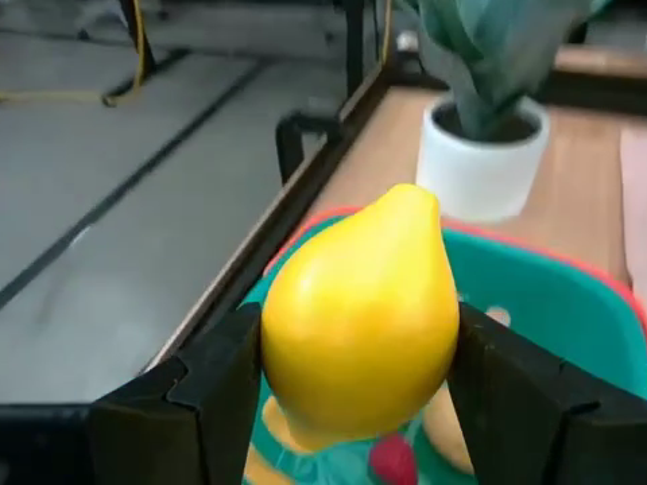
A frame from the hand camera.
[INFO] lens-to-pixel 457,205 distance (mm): 361
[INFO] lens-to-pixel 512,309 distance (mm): 239
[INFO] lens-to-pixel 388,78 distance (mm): 535
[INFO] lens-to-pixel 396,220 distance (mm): 93
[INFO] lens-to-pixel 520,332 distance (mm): 245
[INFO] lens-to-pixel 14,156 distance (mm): 2106
